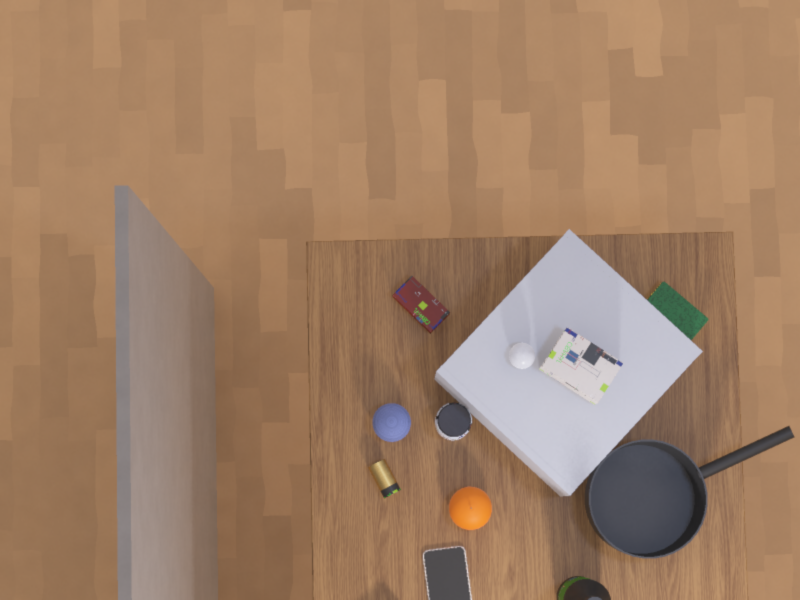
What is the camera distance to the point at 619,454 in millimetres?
3459

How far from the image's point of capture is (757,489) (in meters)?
4.229

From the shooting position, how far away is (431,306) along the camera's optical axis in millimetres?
3459

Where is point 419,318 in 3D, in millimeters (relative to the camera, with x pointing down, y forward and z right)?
(32, 3456, 34)

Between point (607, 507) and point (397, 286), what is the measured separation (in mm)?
531

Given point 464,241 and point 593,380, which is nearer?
point 593,380

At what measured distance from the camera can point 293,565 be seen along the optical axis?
165.85 inches

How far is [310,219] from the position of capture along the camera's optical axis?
4.291 metres

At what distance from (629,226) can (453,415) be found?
41.75 inches

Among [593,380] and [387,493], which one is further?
[387,493]

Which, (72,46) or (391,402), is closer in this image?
(391,402)

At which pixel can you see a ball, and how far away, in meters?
(522,355), 3.240 meters

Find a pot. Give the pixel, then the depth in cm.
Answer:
[657,494], 345.2 cm

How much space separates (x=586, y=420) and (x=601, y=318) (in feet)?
0.560

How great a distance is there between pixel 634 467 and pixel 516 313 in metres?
0.382

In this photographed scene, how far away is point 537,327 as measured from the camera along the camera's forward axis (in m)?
3.288

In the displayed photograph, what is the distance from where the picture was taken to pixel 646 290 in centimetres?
349.4

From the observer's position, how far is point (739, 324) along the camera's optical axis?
4266 millimetres

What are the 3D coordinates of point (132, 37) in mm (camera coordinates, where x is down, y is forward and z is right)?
(-572, 4333, -583)
